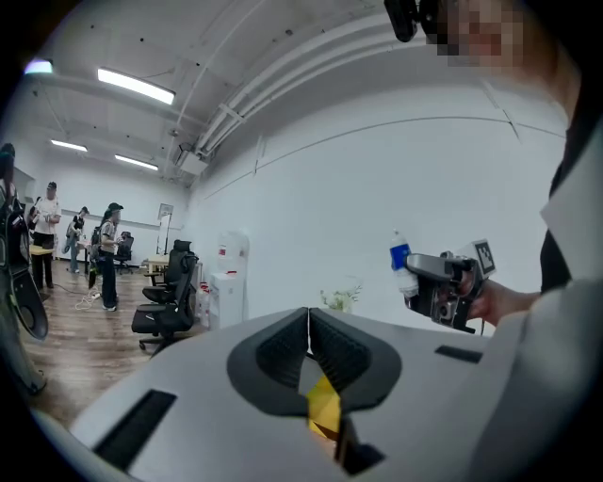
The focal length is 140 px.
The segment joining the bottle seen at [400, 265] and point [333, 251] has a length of 0.757 metres.
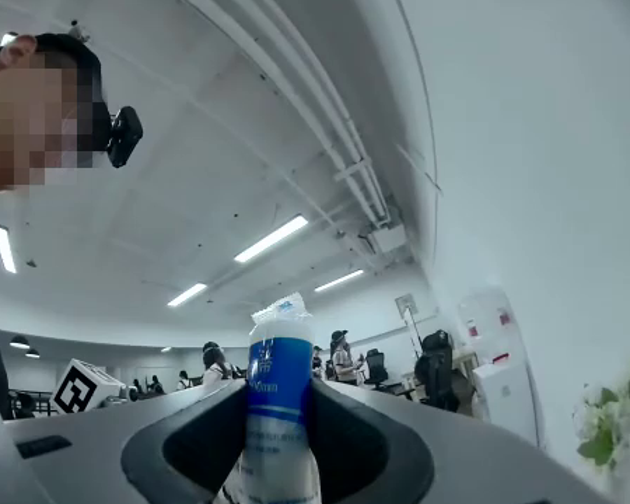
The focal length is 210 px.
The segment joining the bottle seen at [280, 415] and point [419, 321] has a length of 5.812 metres.
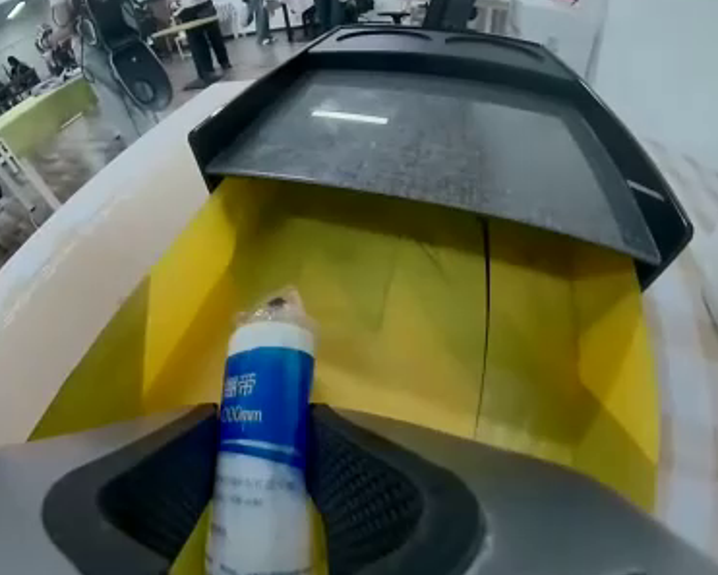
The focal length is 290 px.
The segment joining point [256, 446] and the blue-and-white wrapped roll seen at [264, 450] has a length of 0.003 metres.
